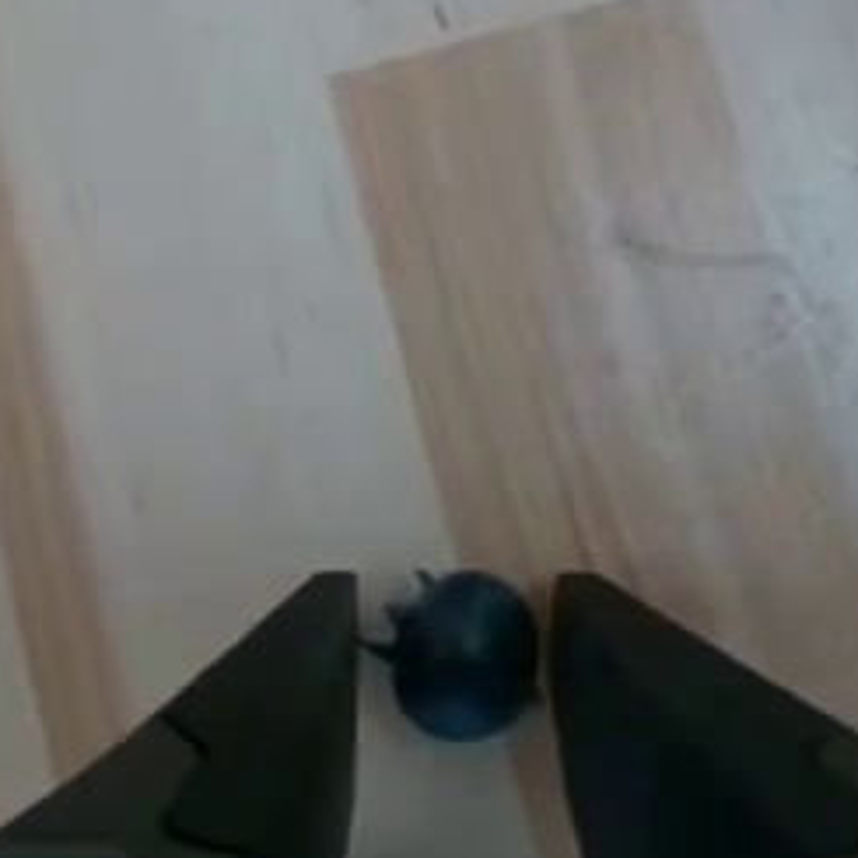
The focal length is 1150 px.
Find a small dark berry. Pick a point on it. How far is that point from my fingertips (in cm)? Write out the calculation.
Where the fingertips would meet: pixel (469, 622), depth ≈ 10.9 cm
Small dark berry: pixel (464, 656), depth ≈ 10.6 cm
Ahead = object depth - fingertip depth = 10.6 - 10.9 = -0.3 cm
Right of the fingertips ≈ -0.1 cm
Down from the fingertips ≈ 0.3 cm
Distance = sqrt(ahead^2 + right^2 + down^2) = sqrt((-0.3)^2 + (-0.1)^2 + 0.3^2) = 0.4 cm
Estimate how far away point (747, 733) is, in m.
0.073
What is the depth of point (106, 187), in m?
0.115
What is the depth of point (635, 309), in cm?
11.2
